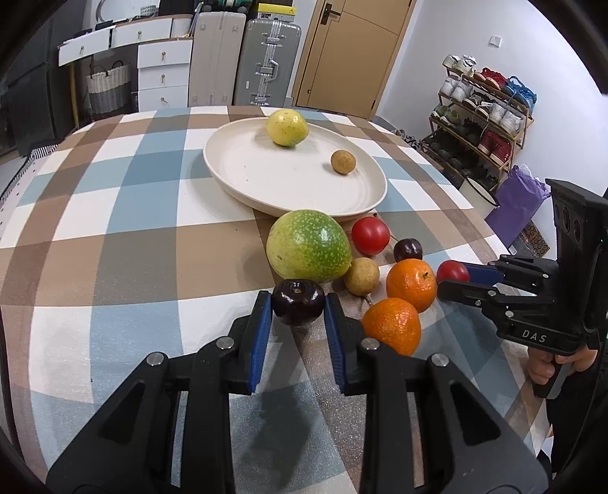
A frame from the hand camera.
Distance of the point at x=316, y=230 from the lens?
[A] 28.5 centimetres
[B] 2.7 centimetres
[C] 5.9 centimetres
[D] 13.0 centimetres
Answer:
D
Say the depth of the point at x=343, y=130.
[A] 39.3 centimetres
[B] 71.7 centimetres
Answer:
A
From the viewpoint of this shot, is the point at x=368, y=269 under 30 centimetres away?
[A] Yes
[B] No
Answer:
A
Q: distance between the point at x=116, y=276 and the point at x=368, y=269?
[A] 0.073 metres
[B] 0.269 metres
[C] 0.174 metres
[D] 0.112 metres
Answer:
C
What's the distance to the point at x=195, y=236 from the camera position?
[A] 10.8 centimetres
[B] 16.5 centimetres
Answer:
B
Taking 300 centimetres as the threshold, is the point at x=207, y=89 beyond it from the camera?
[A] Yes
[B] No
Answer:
B
